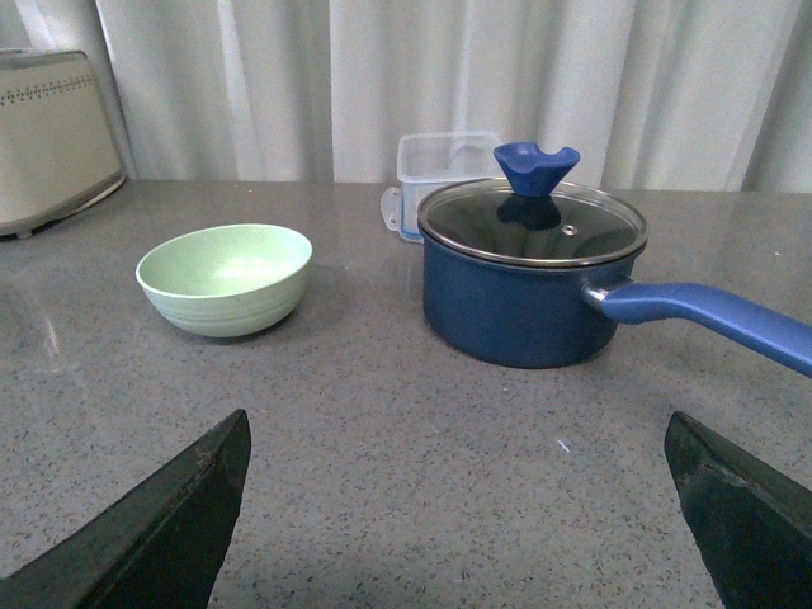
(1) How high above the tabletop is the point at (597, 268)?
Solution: About 8.5 cm
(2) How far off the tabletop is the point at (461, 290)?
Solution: About 5.6 cm
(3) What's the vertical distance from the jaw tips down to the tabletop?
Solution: About 15.5 cm
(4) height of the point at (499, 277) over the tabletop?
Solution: About 7.6 cm
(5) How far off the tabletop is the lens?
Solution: About 22.6 cm
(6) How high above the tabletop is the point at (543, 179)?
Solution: About 12.4 cm
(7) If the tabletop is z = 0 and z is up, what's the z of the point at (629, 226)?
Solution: About 9.1 cm
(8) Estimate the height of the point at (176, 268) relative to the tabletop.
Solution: About 4.0 cm
